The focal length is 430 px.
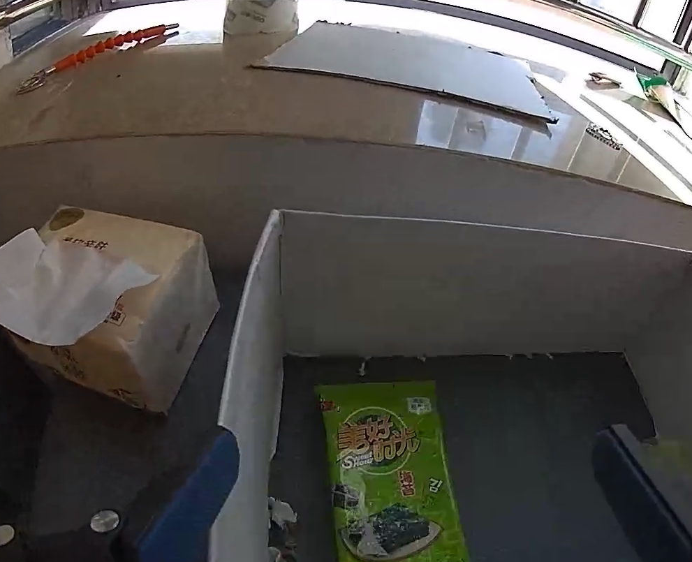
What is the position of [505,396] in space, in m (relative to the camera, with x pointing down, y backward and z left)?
(0.080, -0.274, -0.108)

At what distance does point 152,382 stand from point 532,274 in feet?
0.757

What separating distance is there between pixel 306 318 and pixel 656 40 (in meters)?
0.755

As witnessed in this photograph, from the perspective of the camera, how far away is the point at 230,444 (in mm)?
99

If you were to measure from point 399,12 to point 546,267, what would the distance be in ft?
1.920

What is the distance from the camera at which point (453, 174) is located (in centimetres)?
27.8

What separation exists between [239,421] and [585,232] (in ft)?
0.948

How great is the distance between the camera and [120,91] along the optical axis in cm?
31.8

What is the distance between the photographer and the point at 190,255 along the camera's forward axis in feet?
0.819

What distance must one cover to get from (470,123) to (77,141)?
30.0 centimetres

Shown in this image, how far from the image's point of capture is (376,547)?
0.192 m

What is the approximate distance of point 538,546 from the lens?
20.0 cm

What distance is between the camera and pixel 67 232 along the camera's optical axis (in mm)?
240

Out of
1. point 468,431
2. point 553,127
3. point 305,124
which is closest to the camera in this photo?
point 468,431

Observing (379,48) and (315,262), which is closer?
(315,262)

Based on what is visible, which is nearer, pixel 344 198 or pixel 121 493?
pixel 121 493

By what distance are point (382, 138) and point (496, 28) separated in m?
0.566

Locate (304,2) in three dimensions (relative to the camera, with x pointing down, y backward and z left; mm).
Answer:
(-464, -609, 89)

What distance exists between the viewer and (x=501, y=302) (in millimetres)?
254

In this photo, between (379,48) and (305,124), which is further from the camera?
(379,48)

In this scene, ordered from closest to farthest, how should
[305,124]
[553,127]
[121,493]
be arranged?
[121,493], [305,124], [553,127]

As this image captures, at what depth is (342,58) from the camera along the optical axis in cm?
37.8

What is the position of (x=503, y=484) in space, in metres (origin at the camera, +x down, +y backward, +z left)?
(0.125, -0.229, -0.093)
